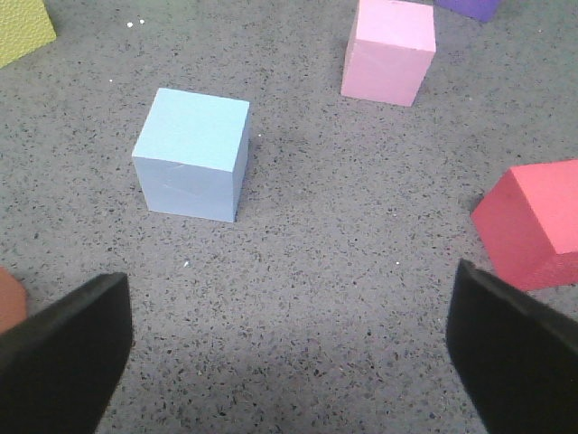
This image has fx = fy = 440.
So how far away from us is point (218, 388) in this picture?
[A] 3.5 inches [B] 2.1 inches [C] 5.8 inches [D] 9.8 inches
[D] 9.8 inches

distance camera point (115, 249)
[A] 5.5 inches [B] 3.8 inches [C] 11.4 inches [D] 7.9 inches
[C] 11.4 inches

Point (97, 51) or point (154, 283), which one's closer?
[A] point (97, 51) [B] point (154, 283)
[B] point (154, 283)

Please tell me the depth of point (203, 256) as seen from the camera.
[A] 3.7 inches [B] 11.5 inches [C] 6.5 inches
[B] 11.5 inches

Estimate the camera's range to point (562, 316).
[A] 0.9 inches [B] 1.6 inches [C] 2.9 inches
[C] 2.9 inches

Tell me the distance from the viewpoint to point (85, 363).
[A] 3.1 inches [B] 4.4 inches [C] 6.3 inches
[A] 3.1 inches

